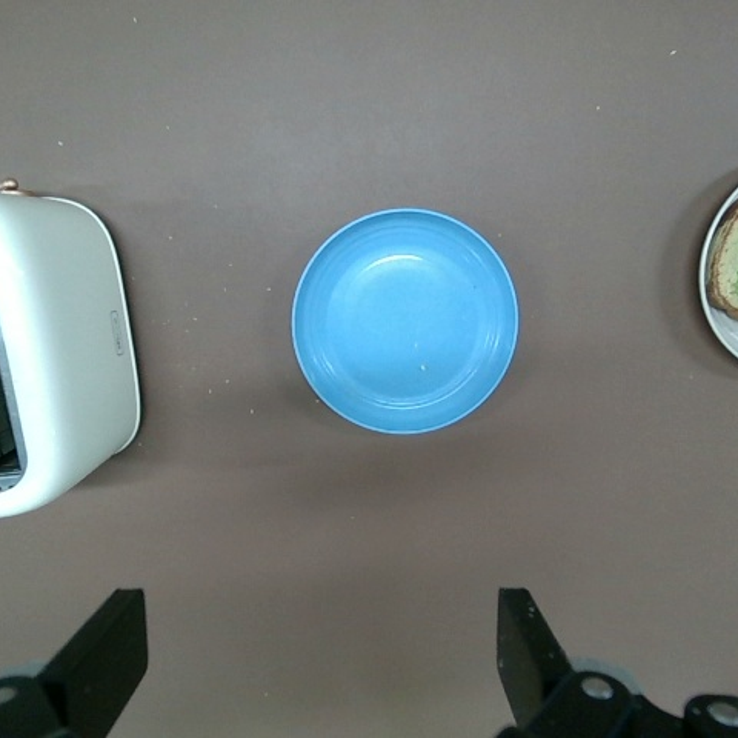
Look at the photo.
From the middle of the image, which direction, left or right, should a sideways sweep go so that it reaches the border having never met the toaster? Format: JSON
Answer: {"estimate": "right"}
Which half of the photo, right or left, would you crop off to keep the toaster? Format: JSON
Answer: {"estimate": "right"}
